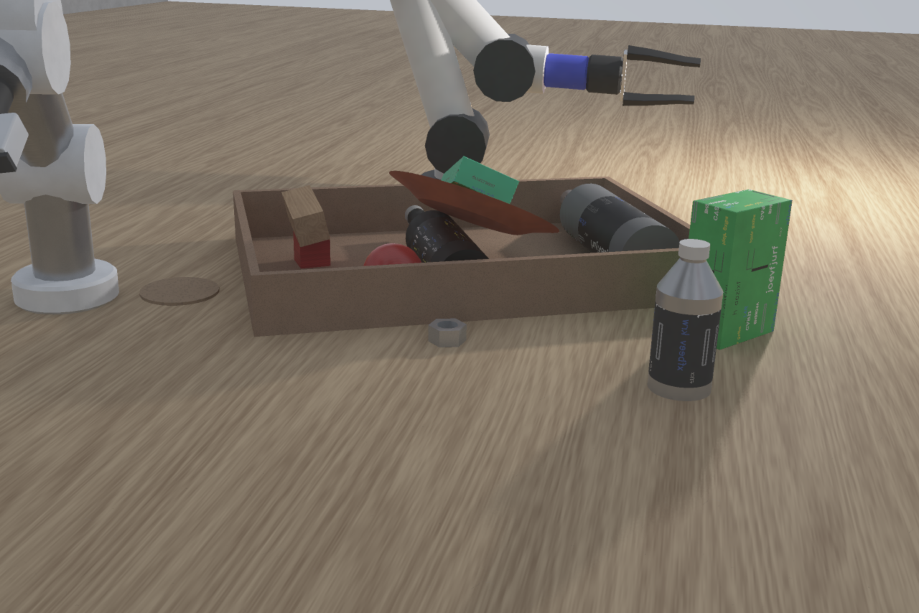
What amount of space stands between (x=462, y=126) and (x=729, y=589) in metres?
1.116

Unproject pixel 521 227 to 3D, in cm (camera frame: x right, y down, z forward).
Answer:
(8.1, -10.2, 131.9)

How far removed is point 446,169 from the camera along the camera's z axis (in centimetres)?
174.7

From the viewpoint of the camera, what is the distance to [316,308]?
1.185 m

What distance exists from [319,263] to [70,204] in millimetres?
341

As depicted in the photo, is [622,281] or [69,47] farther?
[622,281]

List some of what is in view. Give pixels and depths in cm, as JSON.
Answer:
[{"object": "nut", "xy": [447, 332], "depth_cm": 115.5}, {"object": "cube", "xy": [312, 254], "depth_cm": 140.3}]

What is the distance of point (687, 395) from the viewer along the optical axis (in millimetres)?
1041

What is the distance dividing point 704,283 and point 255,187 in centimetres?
104.7

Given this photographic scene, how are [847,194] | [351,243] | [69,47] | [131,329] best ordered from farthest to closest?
[847,194]
[351,243]
[131,329]
[69,47]

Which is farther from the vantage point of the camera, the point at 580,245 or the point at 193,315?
the point at 580,245

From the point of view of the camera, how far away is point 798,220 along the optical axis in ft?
5.629

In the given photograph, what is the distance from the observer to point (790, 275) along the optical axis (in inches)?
56.66

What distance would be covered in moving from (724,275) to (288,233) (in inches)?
27.24

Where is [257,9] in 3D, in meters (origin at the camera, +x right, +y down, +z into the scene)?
(-1.105, -1.623, 5.556)

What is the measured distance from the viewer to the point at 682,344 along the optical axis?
1.023 metres

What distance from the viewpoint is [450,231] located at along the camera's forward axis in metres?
1.323

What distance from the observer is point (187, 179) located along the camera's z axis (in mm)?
1881
